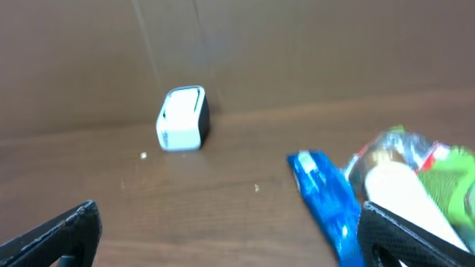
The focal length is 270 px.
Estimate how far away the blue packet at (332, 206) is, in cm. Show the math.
Actual span ≈ 5.1 cm
Endpoints: (314, 217), (354, 195)
Apparent span = √((354 - 314)² + (217 - 195)²) = 46 px
Depth = focal length × actual span / apparent span = 270 × 5.1 / 46 = 29.9 cm
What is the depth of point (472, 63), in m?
0.51
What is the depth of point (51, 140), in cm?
74.7
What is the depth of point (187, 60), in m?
0.62
